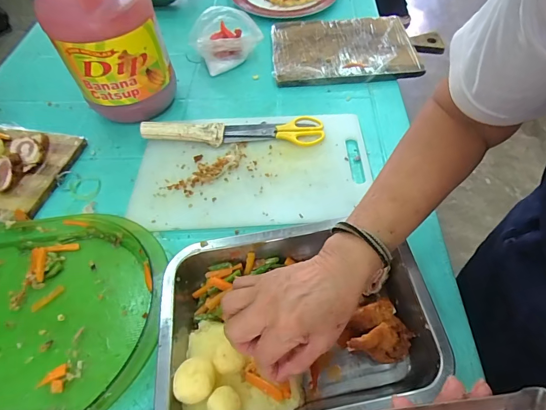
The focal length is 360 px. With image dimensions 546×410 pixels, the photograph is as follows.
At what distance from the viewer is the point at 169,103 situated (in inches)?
24.15

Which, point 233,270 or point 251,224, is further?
point 251,224

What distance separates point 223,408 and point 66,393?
16.6 cm

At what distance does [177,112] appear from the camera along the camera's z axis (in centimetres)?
60.5

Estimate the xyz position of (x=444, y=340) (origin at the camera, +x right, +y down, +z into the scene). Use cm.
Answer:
(15.6, 12.2, 32.2)

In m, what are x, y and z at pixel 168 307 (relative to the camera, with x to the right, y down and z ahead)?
(-0.100, 0.098, 0.370)

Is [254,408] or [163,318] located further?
[163,318]

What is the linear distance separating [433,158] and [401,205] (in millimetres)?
55

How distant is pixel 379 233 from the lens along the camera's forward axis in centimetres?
31.4

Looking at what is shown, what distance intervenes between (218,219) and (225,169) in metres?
0.08

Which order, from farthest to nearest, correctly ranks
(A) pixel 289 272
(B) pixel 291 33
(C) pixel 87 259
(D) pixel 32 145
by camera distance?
(B) pixel 291 33 → (D) pixel 32 145 → (C) pixel 87 259 → (A) pixel 289 272

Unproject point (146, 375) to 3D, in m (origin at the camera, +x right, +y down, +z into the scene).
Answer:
(-0.123, 0.167, 0.382)

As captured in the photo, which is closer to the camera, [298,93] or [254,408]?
[254,408]

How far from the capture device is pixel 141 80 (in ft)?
1.75

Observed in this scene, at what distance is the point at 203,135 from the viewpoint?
0.54m

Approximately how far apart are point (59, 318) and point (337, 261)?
0.31 m

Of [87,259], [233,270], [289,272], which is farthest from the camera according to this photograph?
[87,259]

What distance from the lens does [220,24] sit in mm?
638

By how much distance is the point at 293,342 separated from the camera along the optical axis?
11.45 inches

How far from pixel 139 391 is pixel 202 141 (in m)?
0.33

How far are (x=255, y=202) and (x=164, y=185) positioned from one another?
0.429ft

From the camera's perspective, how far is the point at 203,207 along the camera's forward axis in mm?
482

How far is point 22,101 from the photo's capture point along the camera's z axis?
2.160 ft
